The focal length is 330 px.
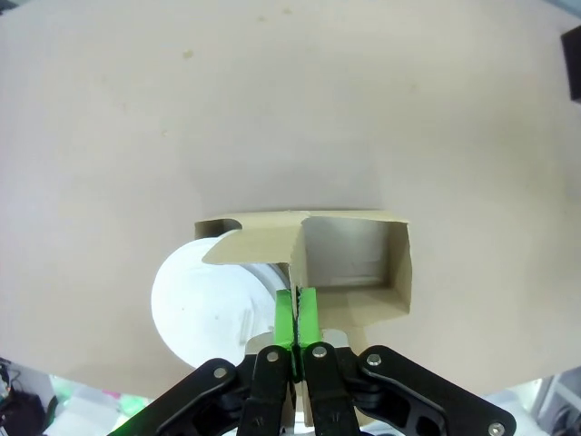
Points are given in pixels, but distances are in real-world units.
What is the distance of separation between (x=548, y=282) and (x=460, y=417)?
1.409ft

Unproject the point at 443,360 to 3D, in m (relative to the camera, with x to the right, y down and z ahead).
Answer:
(0.197, 0.176, 0.366)

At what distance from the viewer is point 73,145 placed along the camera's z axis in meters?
0.341

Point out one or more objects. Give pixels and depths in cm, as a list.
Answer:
- empty pocket (350, 260): 34.9 cm

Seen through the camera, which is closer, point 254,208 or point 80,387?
point 254,208

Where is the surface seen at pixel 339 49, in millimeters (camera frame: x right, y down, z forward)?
(54, -193, 329)

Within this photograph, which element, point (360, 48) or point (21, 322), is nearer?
point (360, 48)

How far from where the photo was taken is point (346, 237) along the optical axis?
0.346 metres

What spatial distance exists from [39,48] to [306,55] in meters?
0.385

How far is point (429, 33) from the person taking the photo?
0.325 m

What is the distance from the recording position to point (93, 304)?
36.0 centimetres

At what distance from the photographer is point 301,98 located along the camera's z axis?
335 millimetres

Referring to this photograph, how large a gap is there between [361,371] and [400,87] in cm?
32.5

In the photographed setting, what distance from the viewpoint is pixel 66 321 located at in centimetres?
36.3

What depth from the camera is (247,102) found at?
0.336 m

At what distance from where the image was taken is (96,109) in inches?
13.23

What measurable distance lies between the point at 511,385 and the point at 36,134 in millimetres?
768
